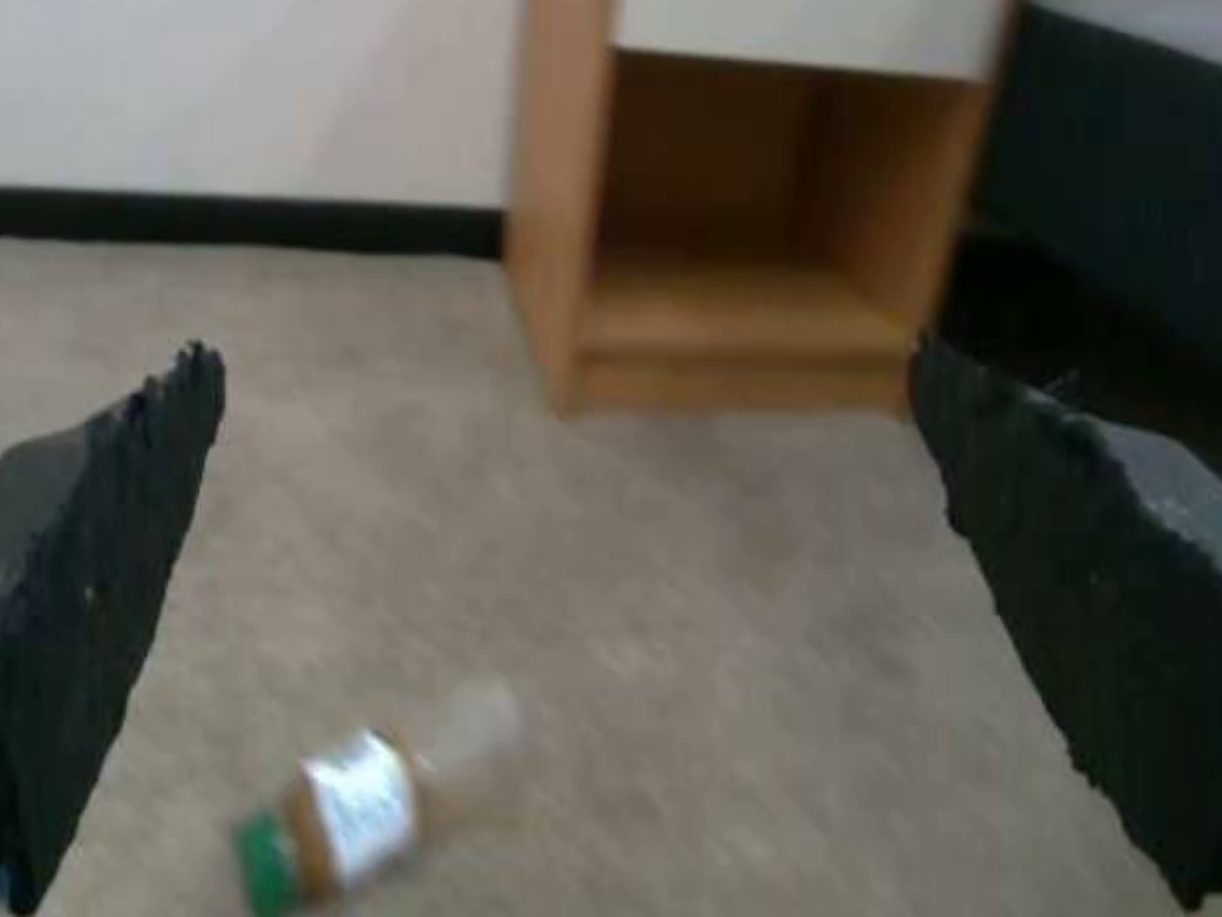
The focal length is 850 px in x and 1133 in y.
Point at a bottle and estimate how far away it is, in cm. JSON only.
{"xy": [382, 793], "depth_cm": 44.0}
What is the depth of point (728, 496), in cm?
76.1
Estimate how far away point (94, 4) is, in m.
0.91
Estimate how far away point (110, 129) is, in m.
0.97
